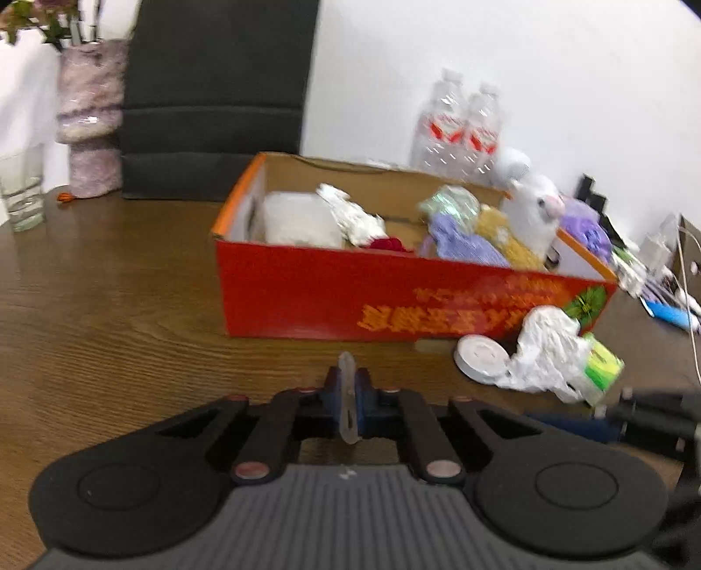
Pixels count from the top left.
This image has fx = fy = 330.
The camera's distance to the red cardboard box seen at (394, 293) comes out to nineteen centimetres.
From the camera's viewpoint, the farther of the point at (224, 407) and the black paper bag seen at (210, 96) is the black paper bag seen at (210, 96).
The distance between the lens and the point at (149, 172) is thirty-five centimetres.
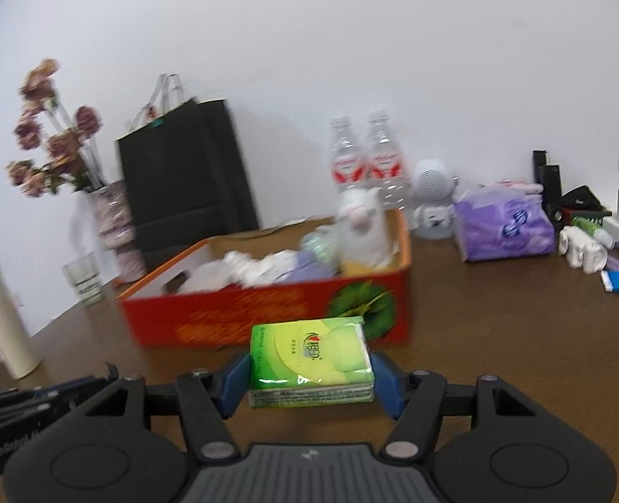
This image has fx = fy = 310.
The camera's distance to the green tissue pack seen at (311, 357) comes out to thirteen centimetres.
From the camera's viewpoint, the farther of the point at (412, 54) and the purple tissue pack seen at (505, 230) is the point at (412, 54).
The distance between the lens and the point at (304, 499) is four centimetres.
